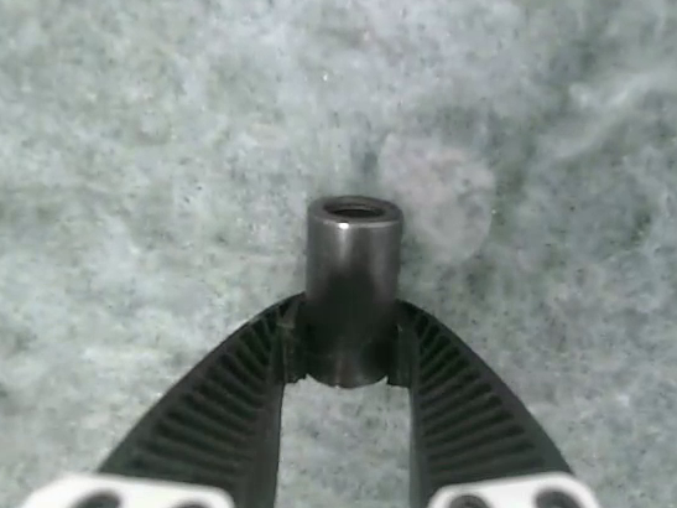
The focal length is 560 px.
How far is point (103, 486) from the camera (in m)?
0.072
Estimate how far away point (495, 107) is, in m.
0.126
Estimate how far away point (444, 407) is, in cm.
9.4
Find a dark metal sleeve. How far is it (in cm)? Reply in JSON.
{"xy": [354, 231], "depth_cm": 10.8}
